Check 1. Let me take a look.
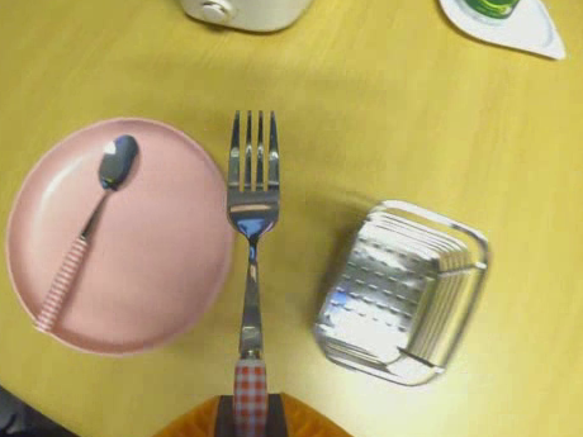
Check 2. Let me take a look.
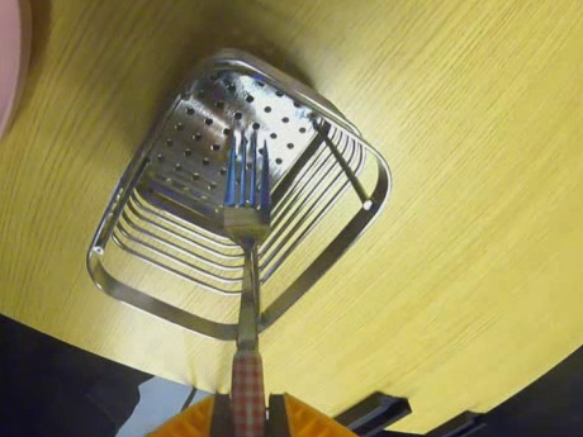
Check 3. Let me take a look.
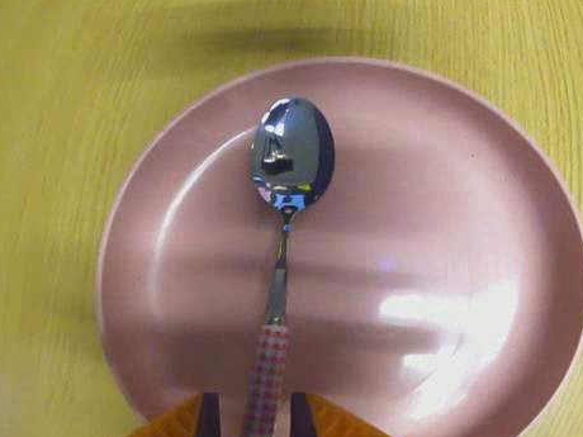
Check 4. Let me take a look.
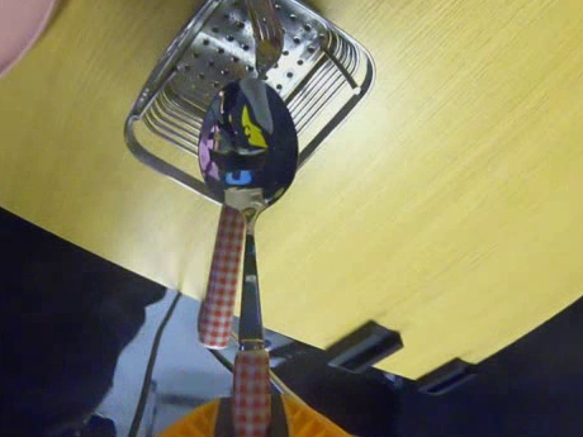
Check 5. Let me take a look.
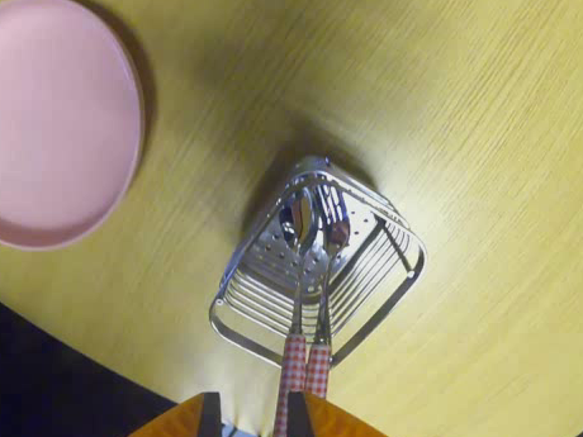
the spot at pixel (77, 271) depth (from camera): 31 cm
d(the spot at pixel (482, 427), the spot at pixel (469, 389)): 8 cm
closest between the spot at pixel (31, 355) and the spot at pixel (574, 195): the spot at pixel (574, 195)
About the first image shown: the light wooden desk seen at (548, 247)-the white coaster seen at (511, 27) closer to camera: the light wooden desk
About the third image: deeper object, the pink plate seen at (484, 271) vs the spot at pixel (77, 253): the spot at pixel (77, 253)
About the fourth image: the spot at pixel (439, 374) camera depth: 49 cm
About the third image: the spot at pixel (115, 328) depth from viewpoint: 15 cm
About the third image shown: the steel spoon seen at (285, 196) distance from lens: 17 cm
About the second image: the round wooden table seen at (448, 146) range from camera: 23 cm
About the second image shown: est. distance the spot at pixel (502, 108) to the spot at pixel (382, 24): 9 cm
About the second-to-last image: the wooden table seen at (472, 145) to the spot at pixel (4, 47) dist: 34 cm
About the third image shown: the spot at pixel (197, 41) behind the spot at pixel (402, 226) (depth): 5 cm
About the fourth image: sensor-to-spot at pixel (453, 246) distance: 35 cm
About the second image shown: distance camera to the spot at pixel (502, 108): 22 cm
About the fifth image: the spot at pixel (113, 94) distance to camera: 25 cm
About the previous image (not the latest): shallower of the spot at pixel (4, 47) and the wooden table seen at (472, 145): the spot at pixel (4, 47)
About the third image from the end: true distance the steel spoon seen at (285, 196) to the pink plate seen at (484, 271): 9 cm
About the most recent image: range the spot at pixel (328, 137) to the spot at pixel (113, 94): 15 cm
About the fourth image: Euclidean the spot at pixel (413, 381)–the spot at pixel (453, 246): 29 cm
